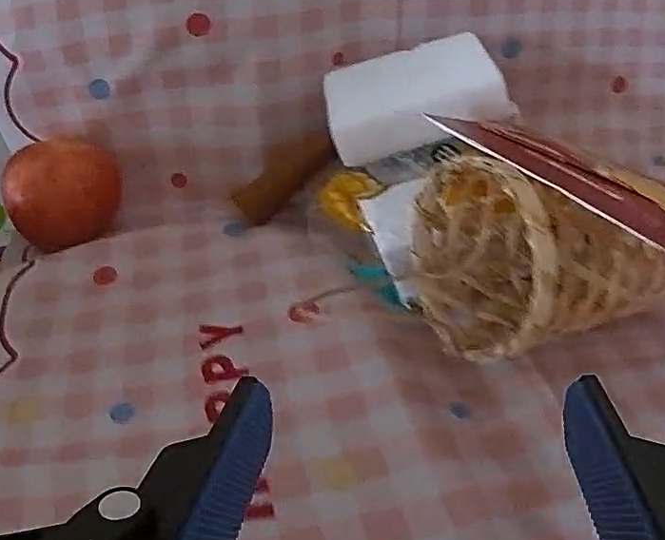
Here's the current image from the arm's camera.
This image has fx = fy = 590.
The spot at pixel (562, 348) — depth?
270 mm.

Is the spot at pixel (304, 322) more in the foreground than the spot at pixel (327, 466)? True or false?
False.

what depth is the spot at pixel (368, 534) at
197 mm.

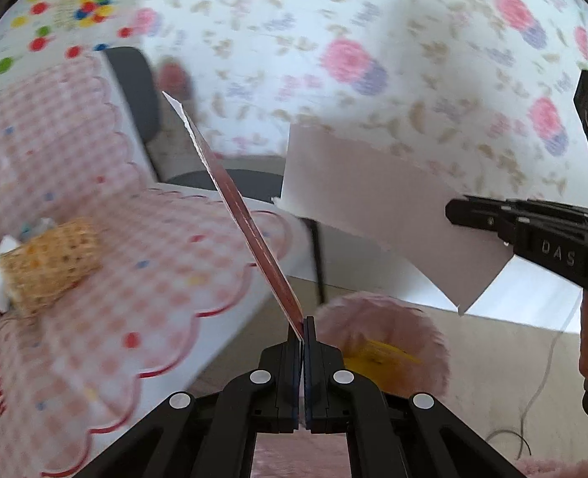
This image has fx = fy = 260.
The spot at pixel (488, 405) — depth?
464 mm.

Is the spot at pixel (490, 101) more in the foreground than the spot at pixel (429, 192)? True or false?
False.

what depth is the spot at pixel (373, 121) at
523 mm.

